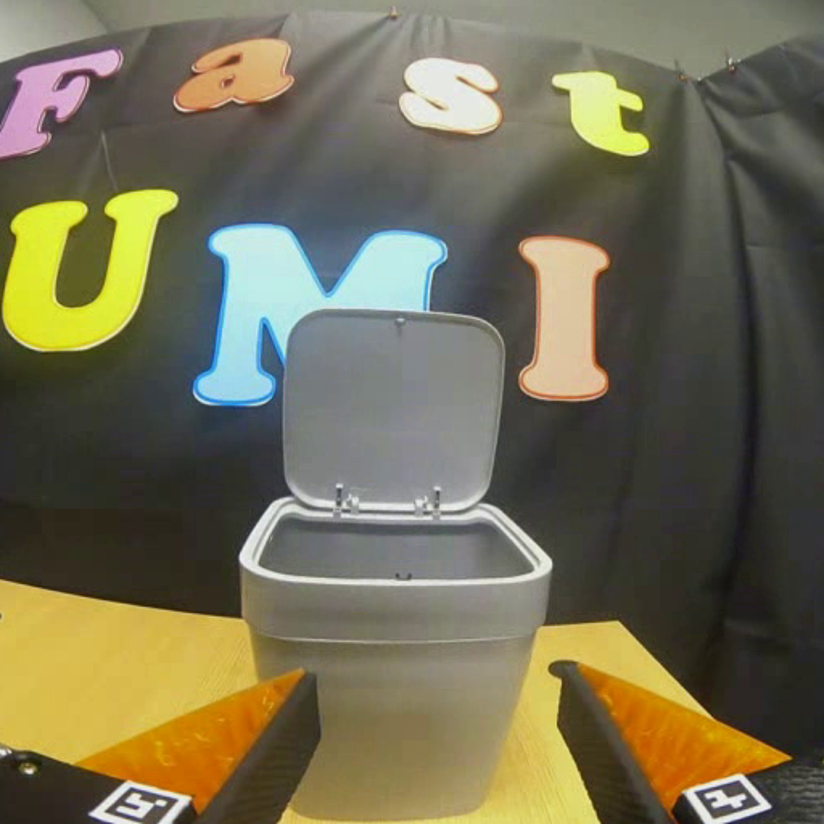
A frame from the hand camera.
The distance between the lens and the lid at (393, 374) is 434 millimetres.
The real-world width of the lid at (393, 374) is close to 193 millimetres.
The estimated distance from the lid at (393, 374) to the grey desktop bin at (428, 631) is 253 millimetres.
